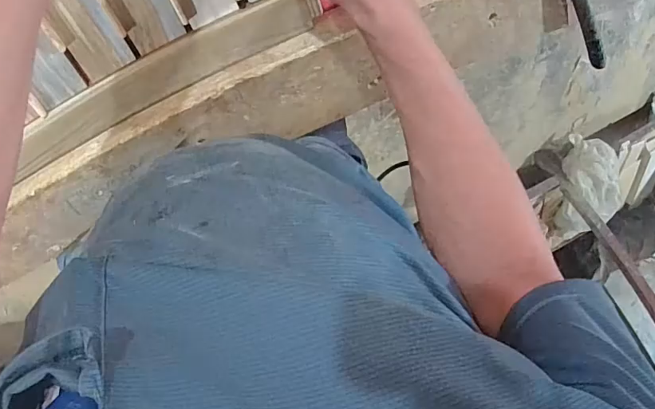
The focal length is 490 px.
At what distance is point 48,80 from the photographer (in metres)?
0.38

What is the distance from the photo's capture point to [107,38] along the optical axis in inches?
14.81

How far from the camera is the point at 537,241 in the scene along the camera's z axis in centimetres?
33.4

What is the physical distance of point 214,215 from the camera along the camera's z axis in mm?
262

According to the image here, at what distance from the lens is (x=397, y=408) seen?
0.600 feet

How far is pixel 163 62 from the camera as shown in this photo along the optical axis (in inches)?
16.01

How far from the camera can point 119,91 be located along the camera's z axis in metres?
0.41

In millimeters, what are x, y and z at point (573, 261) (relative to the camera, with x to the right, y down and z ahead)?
(1590, 308, 2837)

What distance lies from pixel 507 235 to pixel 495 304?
0.05m

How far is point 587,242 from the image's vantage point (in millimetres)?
2705

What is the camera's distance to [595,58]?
532 millimetres

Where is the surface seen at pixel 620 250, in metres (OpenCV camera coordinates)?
(1.239, 0.145, 1.777)

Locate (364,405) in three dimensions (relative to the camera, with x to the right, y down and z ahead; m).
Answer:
(0.017, 0.078, 0.183)
